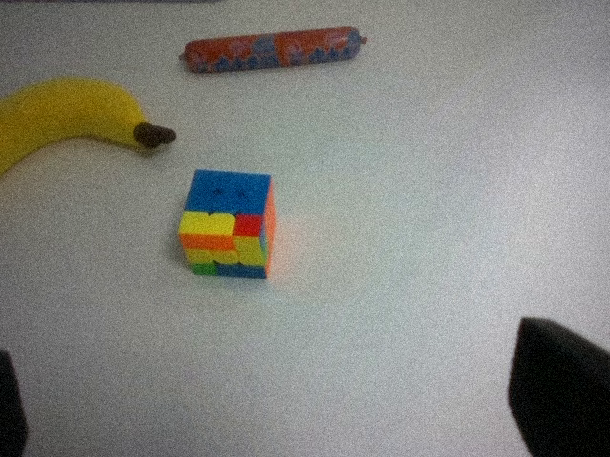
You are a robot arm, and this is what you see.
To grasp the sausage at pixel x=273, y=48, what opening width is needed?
Looks like 3.5 centimeters.
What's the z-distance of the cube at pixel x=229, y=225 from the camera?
That's 39.9 centimeters.
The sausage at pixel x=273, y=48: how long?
Somewhere around 20.3 centimeters.
